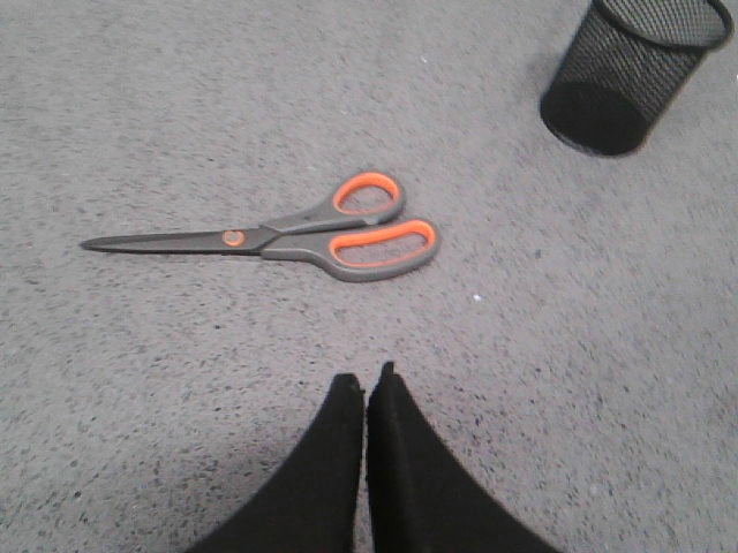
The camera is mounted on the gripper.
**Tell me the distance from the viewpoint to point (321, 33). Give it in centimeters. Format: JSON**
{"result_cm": 44.7}

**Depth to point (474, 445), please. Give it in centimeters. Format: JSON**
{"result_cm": 28.1}

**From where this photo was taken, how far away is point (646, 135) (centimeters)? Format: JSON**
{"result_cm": 41.0}

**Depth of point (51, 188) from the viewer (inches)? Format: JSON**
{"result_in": 13.1}

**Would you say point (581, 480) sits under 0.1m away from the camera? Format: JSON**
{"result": false}

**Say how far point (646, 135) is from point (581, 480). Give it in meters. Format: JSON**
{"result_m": 0.253}

